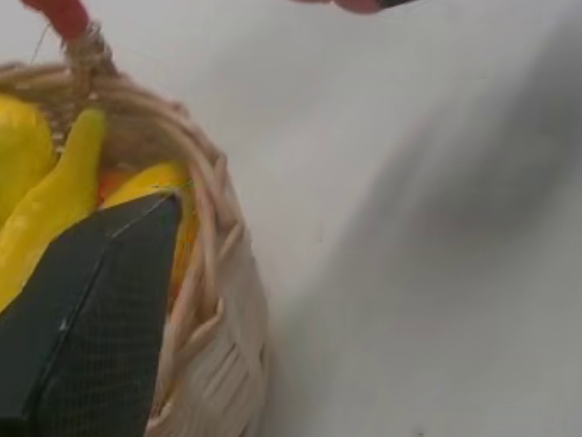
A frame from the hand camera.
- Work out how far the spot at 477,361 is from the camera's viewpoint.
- 10.7 in
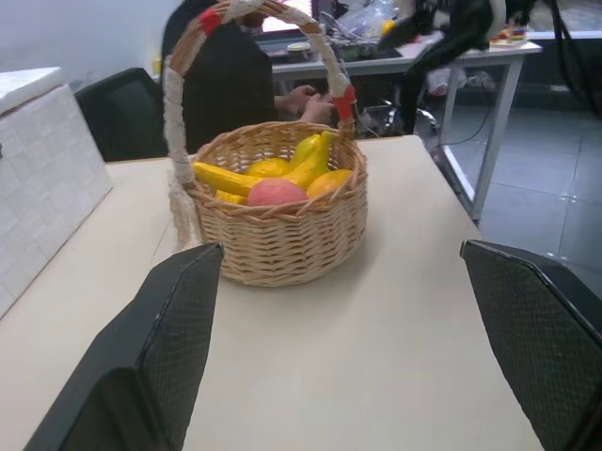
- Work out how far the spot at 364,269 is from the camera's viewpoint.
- 15.5 in
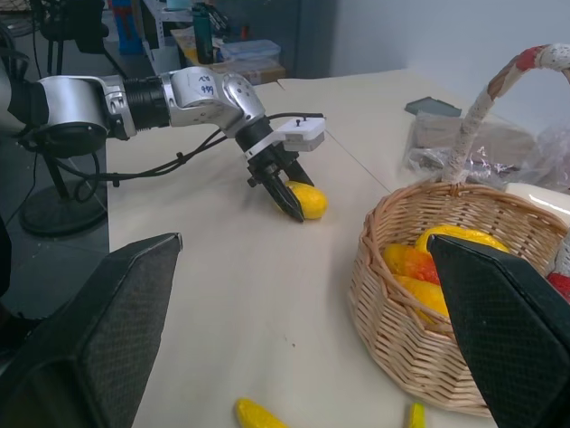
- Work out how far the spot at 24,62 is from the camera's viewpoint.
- 12.2 in
